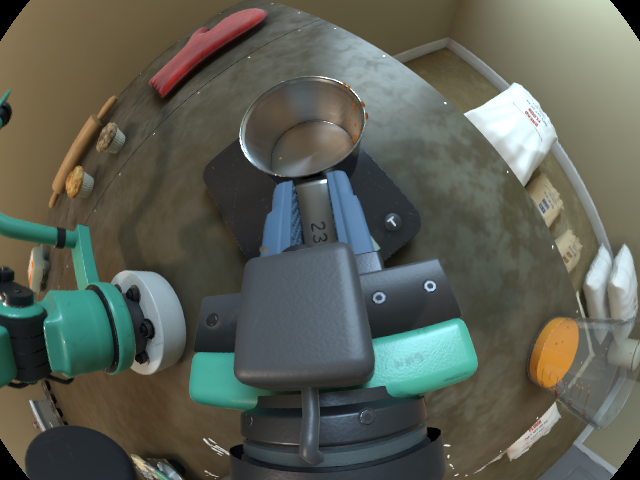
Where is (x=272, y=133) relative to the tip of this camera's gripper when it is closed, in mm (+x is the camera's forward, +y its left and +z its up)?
(43, 34, 58)

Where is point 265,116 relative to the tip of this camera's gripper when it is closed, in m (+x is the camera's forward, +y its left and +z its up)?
(0.023, 0.036, 0.063)

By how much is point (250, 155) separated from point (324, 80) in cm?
7.3

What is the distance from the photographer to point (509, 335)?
0.190 meters

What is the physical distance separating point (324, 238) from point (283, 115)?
113mm

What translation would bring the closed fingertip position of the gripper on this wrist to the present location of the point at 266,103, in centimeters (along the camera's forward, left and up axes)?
(1.5, 3.4, 6.9)

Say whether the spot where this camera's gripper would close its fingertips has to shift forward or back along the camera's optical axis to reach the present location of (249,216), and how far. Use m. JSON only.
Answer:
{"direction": "forward", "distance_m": 0.108}

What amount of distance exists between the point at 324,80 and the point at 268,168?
7.9 cm

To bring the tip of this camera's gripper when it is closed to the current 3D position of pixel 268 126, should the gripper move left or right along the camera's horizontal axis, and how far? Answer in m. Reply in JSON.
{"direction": "left", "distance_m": 0.036}

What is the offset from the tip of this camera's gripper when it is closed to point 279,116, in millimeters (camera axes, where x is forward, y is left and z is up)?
(34, 28, 69)

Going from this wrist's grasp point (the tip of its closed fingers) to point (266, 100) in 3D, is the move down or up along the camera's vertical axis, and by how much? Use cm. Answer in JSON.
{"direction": "up", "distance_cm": 7.1}

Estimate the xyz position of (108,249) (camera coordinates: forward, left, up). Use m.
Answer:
(0.289, 0.389, -0.017)

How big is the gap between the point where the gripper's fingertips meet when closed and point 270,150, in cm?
7.7

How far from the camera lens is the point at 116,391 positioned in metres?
0.253

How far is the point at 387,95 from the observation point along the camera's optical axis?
251 millimetres

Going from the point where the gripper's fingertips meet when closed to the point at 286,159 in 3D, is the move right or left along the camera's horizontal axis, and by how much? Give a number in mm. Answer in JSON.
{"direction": "left", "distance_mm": 23}

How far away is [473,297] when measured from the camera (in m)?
0.205

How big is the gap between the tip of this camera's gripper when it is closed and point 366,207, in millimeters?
105

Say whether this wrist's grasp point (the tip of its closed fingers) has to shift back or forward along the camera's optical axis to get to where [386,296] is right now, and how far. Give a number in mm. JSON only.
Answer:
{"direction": "back", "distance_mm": 68}

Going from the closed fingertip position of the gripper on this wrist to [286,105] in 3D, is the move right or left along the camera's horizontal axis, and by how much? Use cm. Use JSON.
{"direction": "left", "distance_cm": 2.2}
